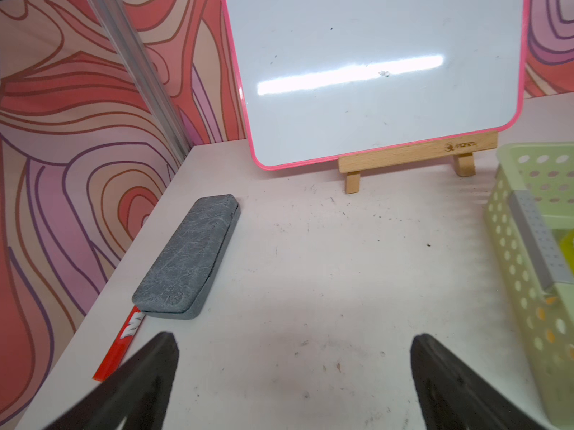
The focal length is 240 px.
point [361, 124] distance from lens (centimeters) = 31.2
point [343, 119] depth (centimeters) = 31.4
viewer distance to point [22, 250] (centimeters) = 29.3
